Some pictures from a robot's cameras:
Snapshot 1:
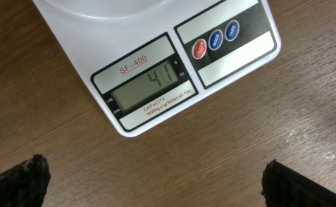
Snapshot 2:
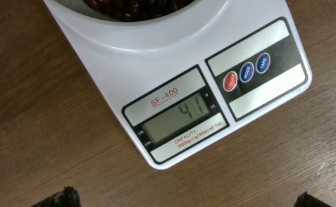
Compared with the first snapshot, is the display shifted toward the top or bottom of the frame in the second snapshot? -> bottom
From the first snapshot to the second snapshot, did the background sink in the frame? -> yes
